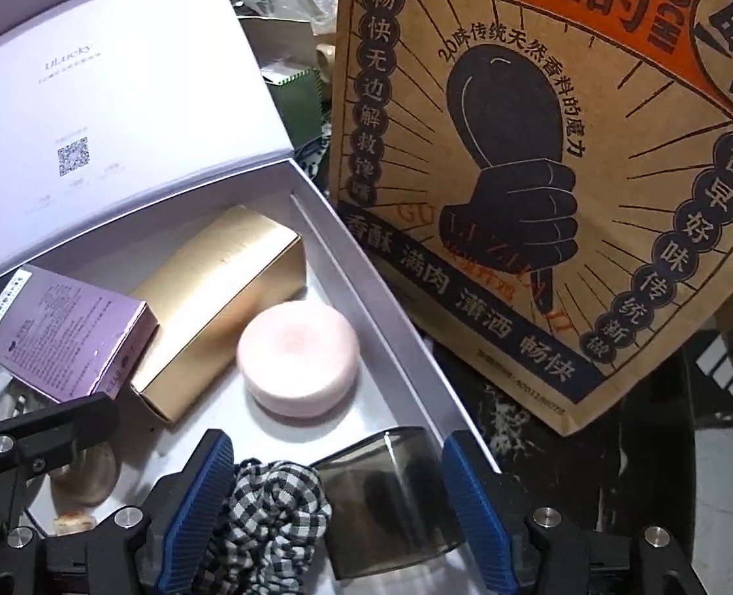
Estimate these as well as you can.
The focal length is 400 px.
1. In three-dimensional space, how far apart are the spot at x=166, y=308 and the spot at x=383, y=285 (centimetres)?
About 8.9cm.
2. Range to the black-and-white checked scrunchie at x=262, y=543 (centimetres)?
About 9.9cm.
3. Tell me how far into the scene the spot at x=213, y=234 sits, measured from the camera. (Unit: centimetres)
About 17.8cm.
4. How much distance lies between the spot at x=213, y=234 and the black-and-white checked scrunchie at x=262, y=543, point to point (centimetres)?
About 13.5cm.
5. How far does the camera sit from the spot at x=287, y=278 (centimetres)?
About 18.3cm.
